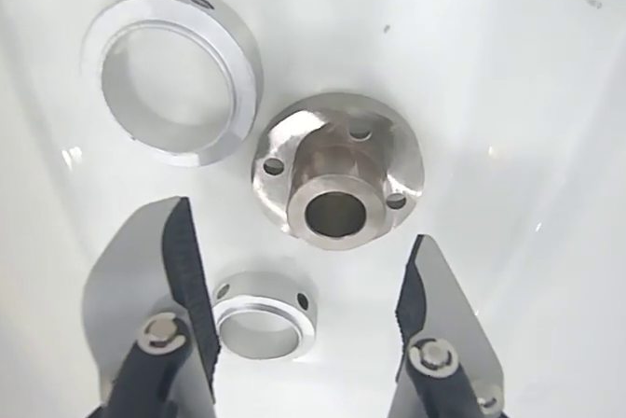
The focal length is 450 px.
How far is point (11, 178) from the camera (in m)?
0.165
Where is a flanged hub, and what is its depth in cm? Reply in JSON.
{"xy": [336, 173], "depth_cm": 12.6}
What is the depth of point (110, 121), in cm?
13.1
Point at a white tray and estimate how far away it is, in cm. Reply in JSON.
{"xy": [555, 28], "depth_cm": 11.6}
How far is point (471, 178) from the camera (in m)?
0.149
